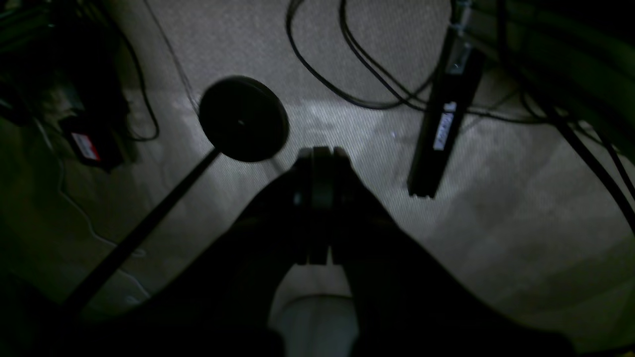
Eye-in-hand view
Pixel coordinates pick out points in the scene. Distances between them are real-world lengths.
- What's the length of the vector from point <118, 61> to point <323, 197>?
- 265 mm
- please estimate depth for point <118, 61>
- 242 mm
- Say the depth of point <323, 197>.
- 91 mm
